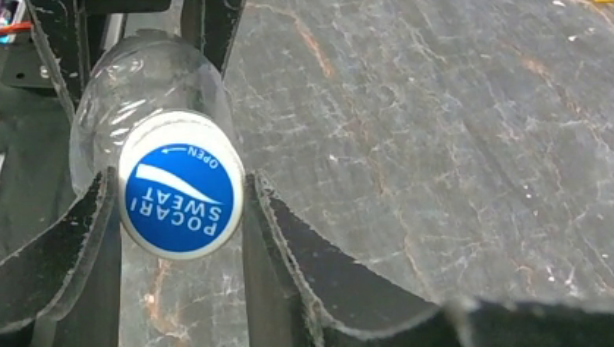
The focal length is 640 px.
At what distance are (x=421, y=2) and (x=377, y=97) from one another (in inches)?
5.17

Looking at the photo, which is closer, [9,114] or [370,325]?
[370,325]

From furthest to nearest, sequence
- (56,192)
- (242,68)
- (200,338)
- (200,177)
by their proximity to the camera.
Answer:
(242,68) > (56,192) > (200,338) > (200,177)

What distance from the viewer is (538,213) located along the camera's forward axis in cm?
45.2

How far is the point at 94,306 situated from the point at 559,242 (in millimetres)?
404

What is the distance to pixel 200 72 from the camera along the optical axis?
187 millimetres

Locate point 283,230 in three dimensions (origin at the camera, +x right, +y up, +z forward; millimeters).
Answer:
(-4, -9, 106)

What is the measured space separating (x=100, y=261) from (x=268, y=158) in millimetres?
356

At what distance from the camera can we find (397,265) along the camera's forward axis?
0.411m

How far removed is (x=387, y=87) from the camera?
50.3 centimetres

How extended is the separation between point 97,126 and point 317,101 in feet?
1.028

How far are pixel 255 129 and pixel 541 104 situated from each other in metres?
0.221

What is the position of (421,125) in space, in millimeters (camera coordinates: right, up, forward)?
(81, 37, 484)

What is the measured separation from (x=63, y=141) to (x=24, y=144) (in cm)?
2.7

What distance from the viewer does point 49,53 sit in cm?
21.1

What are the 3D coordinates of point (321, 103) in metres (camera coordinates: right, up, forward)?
(0.009, 0.053, 0.483)

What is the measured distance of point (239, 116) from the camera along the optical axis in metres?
0.462

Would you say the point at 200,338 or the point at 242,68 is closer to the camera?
the point at 200,338

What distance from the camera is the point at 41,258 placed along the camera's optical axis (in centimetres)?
8.8

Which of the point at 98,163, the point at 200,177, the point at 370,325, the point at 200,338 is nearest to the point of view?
the point at 370,325

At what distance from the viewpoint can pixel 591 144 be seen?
497 mm

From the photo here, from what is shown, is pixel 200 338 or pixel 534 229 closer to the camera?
pixel 200 338

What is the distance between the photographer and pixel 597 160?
1.604 feet
